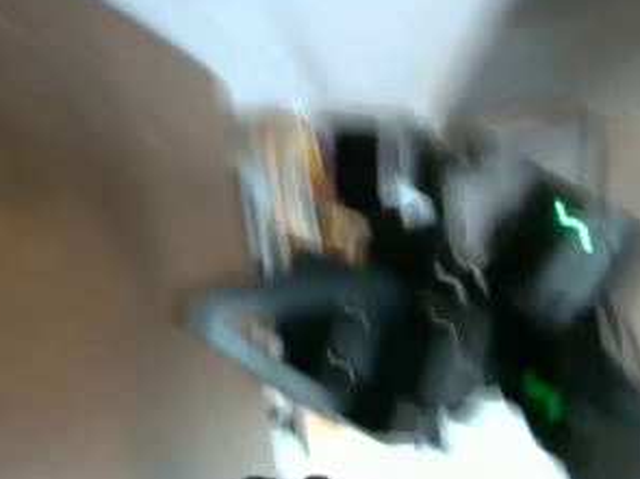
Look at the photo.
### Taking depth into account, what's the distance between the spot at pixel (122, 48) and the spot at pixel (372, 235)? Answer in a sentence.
The spot at pixel (372, 235) lies at a distance from the spot at pixel (122, 48) of about 0.415 m.

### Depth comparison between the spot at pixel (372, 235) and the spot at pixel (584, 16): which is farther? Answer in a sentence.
Measured from the camera, the farther of the spot at pixel (372, 235) and the spot at pixel (584, 16) is the spot at pixel (584, 16).

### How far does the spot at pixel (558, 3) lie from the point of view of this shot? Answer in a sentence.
The camera is separated from the spot at pixel (558, 3) by 2.439 m.

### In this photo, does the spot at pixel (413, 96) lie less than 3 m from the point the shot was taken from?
yes

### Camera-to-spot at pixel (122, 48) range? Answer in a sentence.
In this image, the depth of the spot at pixel (122, 48) is roughly 0.628 m.

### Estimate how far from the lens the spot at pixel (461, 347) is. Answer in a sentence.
The z-distance from the camera to the spot at pixel (461, 347) is 0.286 m.

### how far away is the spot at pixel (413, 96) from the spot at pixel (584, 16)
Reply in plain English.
Straight-line distance, the spot at pixel (584, 16) to the spot at pixel (413, 96): 1.509 m.

